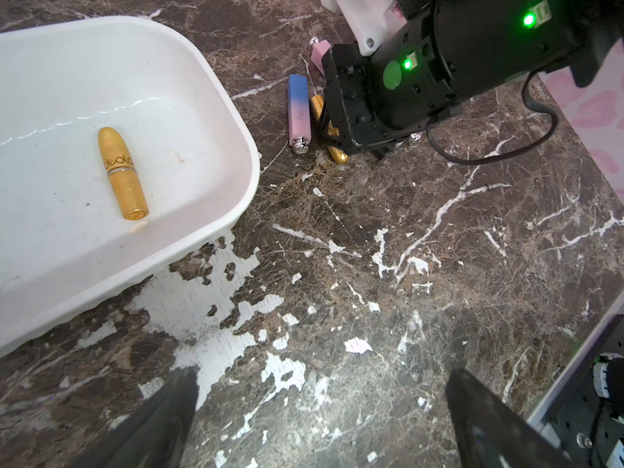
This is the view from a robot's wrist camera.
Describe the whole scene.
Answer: A white tray holding one gold tube sits at the left of a brown marble-patterned surface with pale worn patches. At the top, a black robot arm with glowing green lights is over a few small tubes, including a gold one and a blue and pink one. The dark, blurry tips of a gripper show at the bottom edge.
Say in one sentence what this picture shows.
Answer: A black robot arm with green lights reaches for small tube-shaped items on a worn marble-patterned table, next to a white tray.
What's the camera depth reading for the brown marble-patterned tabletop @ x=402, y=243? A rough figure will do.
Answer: 28 cm
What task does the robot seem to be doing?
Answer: Sorting small tubes into a tray
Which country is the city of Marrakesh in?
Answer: Marrakesh is in Morocco.
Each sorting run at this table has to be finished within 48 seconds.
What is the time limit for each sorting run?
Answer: 48 seconds
